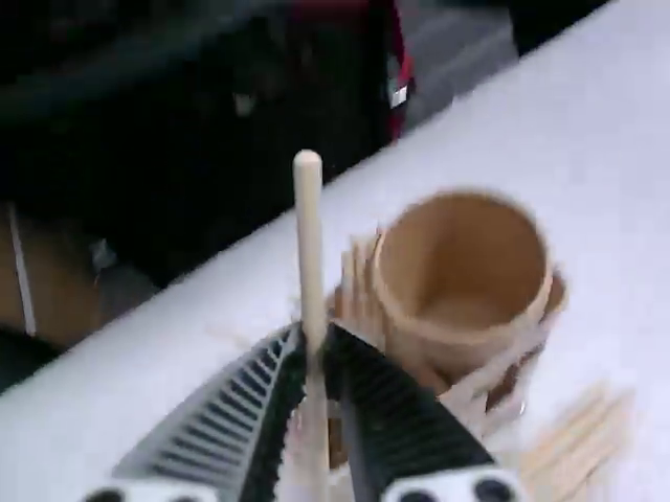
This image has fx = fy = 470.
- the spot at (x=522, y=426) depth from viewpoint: 329 millimeters.
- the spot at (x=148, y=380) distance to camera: 418 millimeters.
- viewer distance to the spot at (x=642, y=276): 369 millimeters.
